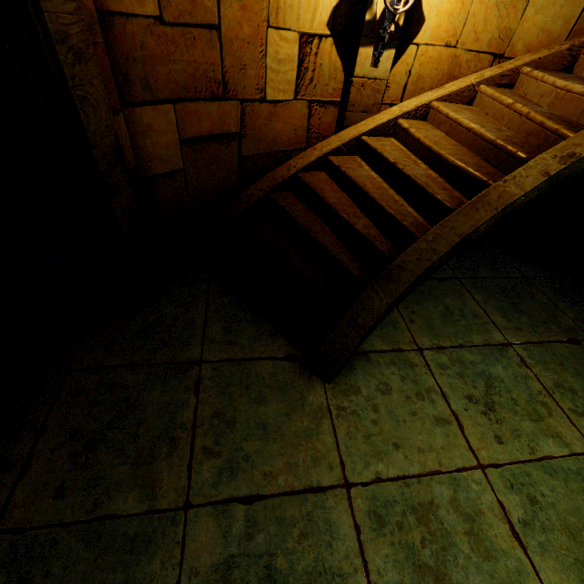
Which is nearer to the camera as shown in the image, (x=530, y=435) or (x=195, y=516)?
(x=195, y=516)

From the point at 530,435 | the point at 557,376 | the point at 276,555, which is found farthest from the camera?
the point at 557,376

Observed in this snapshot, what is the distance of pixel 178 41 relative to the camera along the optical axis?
2.64 m

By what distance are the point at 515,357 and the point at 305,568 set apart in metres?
2.89

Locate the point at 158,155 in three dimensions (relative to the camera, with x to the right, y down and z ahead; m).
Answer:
(-1.40, -1.43, 3.05)

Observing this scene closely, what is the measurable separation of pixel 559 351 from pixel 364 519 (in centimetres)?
297

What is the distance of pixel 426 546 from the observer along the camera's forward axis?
1.94 m

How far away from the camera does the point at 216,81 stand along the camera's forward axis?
9.99ft

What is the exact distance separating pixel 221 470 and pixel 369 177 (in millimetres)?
3314

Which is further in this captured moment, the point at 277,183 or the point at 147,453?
the point at 277,183

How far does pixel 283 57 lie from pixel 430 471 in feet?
14.1

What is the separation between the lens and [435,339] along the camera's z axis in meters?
3.23

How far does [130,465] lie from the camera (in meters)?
2.09

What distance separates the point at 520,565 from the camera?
1916 mm

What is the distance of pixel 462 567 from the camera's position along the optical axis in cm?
188

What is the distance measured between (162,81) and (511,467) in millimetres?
4511

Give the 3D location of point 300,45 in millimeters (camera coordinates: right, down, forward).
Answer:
(97, -2757, 3262)

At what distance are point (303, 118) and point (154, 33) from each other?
6.14 ft

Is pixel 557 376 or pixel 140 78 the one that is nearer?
pixel 140 78

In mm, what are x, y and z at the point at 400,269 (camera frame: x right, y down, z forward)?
(950, -196, 2564)

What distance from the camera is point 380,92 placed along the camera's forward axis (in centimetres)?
374

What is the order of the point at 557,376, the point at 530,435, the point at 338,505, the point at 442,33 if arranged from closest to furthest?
1. the point at 338,505
2. the point at 530,435
3. the point at 557,376
4. the point at 442,33

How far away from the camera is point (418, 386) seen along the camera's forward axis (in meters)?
2.79
